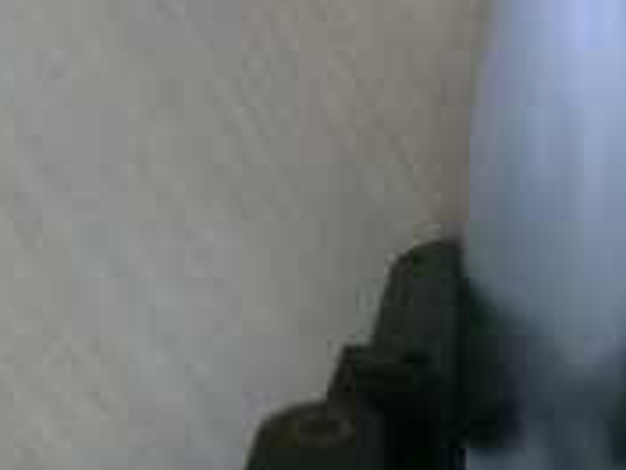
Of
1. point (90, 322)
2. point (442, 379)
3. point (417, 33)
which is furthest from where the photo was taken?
point (90, 322)

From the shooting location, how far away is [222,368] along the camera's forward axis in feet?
0.40

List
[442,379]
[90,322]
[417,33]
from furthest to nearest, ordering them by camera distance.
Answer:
[90,322] > [417,33] > [442,379]

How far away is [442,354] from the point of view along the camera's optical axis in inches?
2.76

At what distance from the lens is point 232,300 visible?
0.387 ft

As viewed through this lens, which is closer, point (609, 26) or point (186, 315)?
point (609, 26)

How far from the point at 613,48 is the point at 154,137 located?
6.6 cm

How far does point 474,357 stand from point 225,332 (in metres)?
0.05

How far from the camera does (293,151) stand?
0.11m

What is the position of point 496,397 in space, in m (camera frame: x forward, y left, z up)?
(0.078, -0.019, -0.017)

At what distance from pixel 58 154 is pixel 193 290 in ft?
0.09

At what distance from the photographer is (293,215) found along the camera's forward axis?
113 mm

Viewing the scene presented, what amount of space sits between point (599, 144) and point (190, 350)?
71 millimetres

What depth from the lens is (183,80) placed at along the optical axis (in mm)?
111

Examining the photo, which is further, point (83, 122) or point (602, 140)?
point (83, 122)

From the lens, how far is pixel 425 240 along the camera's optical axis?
11.0cm

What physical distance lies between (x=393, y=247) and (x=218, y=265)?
0.03 m

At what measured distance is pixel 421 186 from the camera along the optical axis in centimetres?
10.8

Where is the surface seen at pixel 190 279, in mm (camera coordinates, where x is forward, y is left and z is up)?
(118, 17, -6)

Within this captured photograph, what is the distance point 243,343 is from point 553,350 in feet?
0.18

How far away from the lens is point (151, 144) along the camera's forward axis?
11.5 cm

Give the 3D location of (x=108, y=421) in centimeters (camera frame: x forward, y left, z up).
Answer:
(12.7, 3.0, -2.9)

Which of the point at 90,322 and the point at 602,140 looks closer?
the point at 602,140
